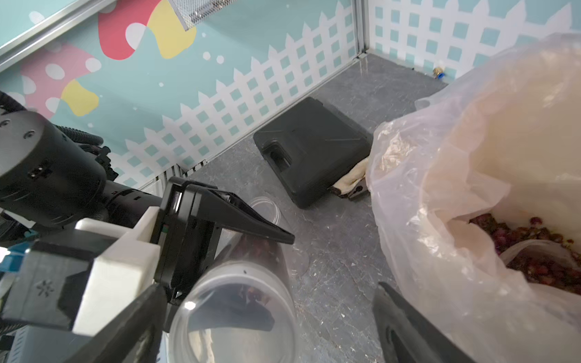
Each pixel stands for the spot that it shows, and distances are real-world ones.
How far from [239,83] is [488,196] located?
642 millimetres

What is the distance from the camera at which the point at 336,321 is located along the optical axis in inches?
14.88

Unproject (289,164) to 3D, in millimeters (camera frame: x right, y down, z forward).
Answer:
(-5, -36, 516)

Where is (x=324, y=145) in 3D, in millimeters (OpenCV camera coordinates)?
(71, -72, 496)

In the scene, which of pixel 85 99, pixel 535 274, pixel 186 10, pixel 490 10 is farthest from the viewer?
pixel 85 99

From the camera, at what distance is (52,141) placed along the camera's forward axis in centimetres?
13.8

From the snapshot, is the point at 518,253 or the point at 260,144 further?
the point at 260,144

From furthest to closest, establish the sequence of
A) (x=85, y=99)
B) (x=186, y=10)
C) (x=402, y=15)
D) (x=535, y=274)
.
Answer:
(x=402, y=15) → (x=85, y=99) → (x=186, y=10) → (x=535, y=274)

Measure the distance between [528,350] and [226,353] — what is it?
14.4cm

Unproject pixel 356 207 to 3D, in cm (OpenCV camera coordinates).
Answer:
(12.8, 4.7, 47.2)

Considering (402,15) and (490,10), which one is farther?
(402,15)

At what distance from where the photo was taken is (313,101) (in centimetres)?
58.8

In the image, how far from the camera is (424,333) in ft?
0.245

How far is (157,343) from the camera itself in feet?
0.280

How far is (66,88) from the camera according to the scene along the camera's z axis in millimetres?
477

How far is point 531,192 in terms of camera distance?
280mm

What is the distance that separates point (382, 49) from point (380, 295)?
823 millimetres

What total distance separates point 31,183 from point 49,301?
3.74 inches

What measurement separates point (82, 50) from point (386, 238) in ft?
2.201

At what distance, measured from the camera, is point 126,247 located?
0.341 feet

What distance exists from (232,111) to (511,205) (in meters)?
0.655

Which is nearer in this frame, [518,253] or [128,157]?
[518,253]

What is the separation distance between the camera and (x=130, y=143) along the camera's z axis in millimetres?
615
